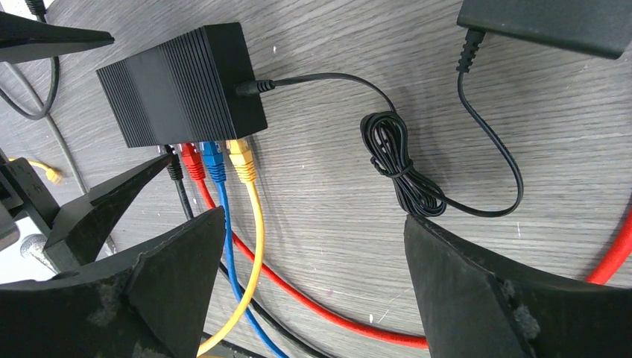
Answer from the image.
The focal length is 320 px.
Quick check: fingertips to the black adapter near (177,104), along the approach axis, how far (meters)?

I'd say 0.093 m.

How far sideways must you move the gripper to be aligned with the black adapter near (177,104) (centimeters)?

It's 9.1 cm left.

